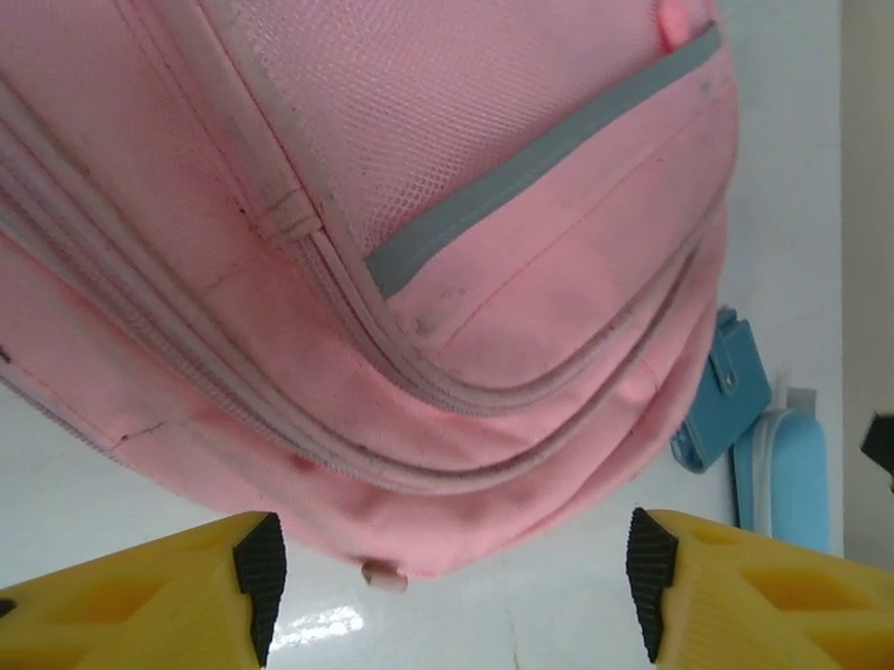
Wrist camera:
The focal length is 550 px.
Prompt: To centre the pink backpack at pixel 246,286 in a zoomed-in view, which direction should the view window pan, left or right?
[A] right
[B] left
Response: B

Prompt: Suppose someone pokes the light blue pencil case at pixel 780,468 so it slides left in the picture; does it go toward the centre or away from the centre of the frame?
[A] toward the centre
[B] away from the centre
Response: A

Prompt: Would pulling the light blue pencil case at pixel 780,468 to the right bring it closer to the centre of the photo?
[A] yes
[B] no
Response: B

